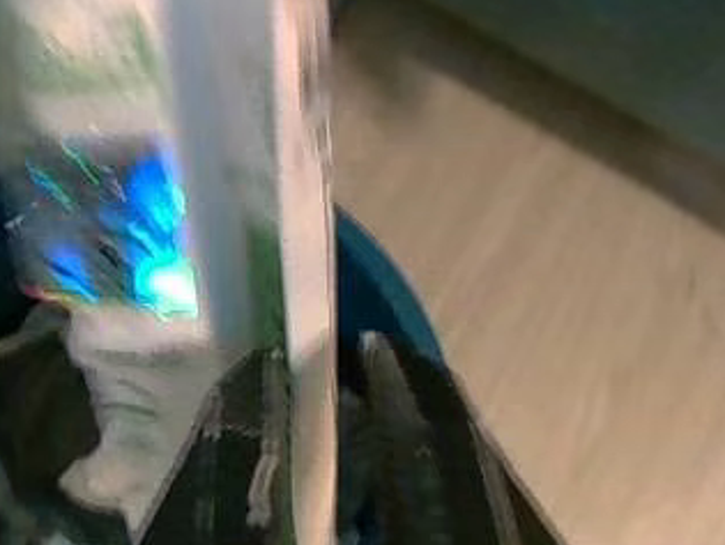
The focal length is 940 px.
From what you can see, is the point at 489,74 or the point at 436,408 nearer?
the point at 436,408

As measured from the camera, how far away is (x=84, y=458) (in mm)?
461

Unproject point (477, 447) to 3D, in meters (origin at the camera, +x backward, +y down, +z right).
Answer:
(-0.087, 0.015, 0.010)

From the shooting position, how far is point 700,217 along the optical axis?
808 mm

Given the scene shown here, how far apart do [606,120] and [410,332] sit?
0.48 m

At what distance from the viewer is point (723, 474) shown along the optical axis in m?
0.75

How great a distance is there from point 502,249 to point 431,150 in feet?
0.33

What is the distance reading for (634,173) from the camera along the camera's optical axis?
810 mm

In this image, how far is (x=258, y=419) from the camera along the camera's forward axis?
90mm

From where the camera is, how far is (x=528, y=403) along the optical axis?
0.73 m

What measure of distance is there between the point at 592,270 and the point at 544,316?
0.06m

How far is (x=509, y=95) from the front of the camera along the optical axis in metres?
0.81

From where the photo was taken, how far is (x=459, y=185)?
2.561 feet

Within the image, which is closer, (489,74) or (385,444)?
(385,444)

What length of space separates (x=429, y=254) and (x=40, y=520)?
1.283 ft

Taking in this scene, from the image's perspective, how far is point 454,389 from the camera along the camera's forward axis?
95 mm

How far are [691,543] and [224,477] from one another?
28.15 inches

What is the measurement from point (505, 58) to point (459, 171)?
4.54 inches

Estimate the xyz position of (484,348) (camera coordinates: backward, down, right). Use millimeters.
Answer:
(-740, 57, 91)

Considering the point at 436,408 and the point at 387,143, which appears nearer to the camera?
the point at 436,408

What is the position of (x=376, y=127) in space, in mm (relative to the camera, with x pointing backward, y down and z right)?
(-785, -121, 10)
